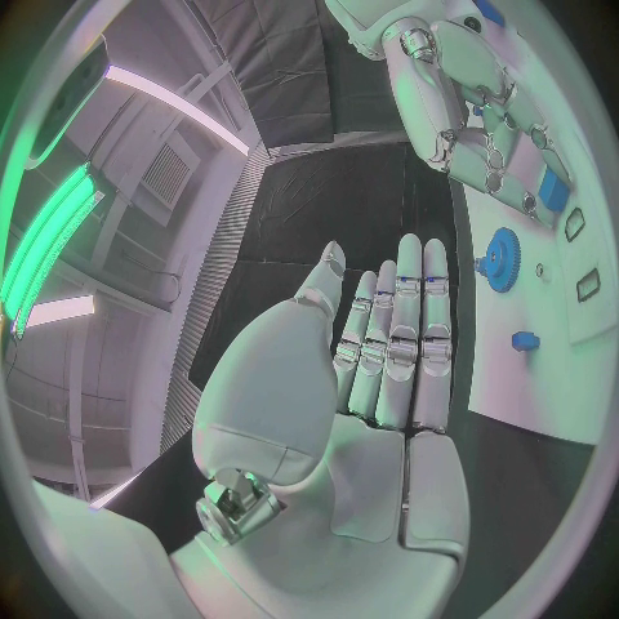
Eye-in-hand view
Find the depth of the spot at pixel column 249, row 179.
Answer: 53.3 inches from the camera.
Is the spot at pixel column 182, row 142 more in the foreground than the spot at pixel column 357, row 146? Reply YES or NO.
Answer: NO
How distant is the spot at pixel column 182, row 142 from the spot at pixel column 357, row 146?
Answer: Close to 81.4 inches.
The spot at pixel column 297, row 176 — depth?
Answer: Estimated at 42.1 inches.
how far away is the spot at pixel column 316, row 243 from the camera in this shot
Answer: 34.7 inches from the camera.
Estimate the distance from the camera to the spot at pixel column 266, row 190.
Answer: Somewhere near 45.9 inches.
